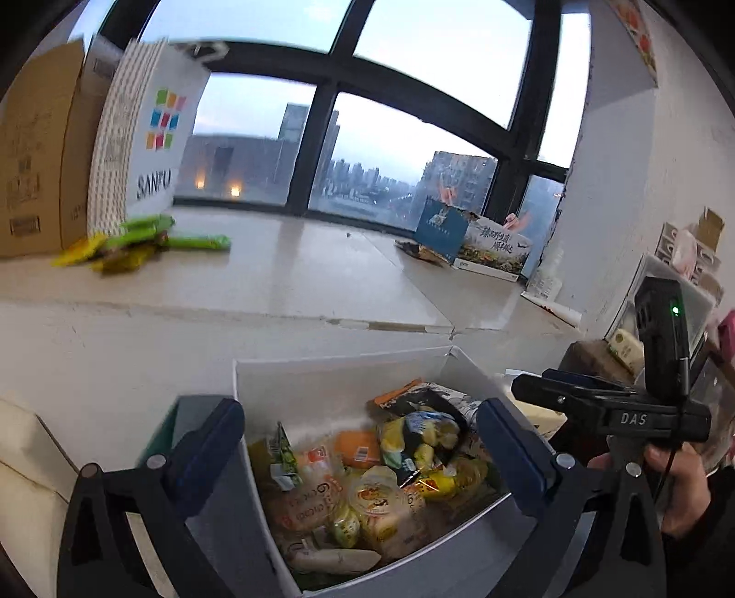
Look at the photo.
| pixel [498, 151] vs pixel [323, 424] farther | pixel [498, 151] |
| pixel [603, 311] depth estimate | 0.593 m |
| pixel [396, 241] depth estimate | 0.770 m |
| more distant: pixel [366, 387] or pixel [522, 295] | pixel [522, 295] |
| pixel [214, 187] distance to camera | 0.677 m |
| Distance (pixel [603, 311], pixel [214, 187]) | 1.182 m |
